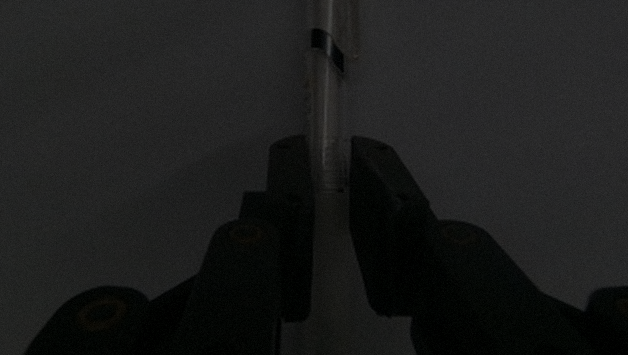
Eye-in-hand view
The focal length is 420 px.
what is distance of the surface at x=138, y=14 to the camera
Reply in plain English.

Somewhere near 11.9 cm.

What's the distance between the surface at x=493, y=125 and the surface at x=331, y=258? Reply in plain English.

I get 6.8 cm.

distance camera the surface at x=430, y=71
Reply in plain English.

Its depth is about 12.4 cm.

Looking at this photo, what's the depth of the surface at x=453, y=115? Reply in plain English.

12.4 cm or so.

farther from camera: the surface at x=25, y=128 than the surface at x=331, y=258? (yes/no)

yes

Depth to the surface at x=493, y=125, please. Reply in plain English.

12.5 cm from the camera.

